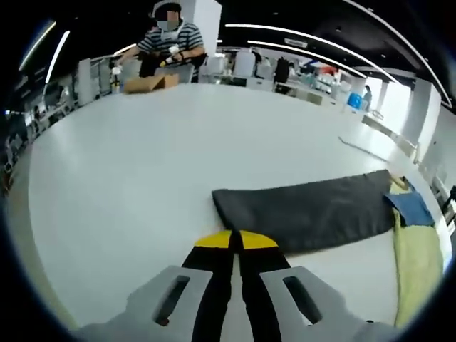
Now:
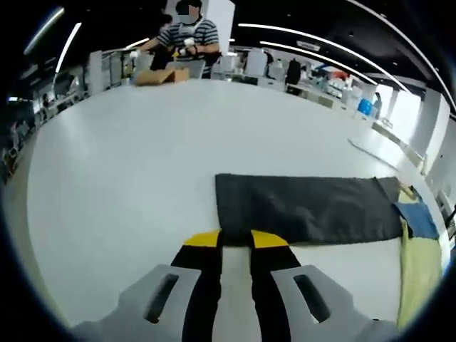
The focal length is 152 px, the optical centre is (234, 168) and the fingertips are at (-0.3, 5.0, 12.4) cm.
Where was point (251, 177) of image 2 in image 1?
[249, 190]
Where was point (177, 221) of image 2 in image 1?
[178, 229]
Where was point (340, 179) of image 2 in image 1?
[333, 180]
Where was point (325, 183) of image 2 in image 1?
[320, 187]
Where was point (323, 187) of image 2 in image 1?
[317, 191]
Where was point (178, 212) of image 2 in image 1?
[178, 220]
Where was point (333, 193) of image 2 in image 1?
[328, 196]
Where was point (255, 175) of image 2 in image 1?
[253, 189]
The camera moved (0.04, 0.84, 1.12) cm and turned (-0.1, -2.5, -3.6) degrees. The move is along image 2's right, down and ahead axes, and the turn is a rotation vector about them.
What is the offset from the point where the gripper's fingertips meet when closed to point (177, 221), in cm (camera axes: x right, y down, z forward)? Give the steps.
In image 1: (178, 229)
Lens distortion: too large to triangulate
Depth ≈ 14.3 cm
Right of the camera ≈ -5.9 cm
Down from the camera ≈ 5.6 cm
From the fingertips = (right, down, depth) - fingertips = (-5.9, 5.6, 14.3) - (-0.3, 5.0, 12.4) = (-5.6, 0.6, 1.9) cm
Would closing now pinch that exact spot? no
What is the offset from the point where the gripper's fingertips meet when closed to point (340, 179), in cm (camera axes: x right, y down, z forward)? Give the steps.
In image 1: (333, 180)
Lens distortion: too large to triangulate
Depth ≈ 21.0 cm
Right of the camera ≈ 17.9 cm
Down from the camera ≈ 1.8 cm
From the fingertips = (right, down, depth) - fingertips = (17.9, 1.8, 21.0) - (-0.3, 5.0, 12.4) = (18.2, -3.2, 8.6) cm
Would closing now pinch that exact spot? no
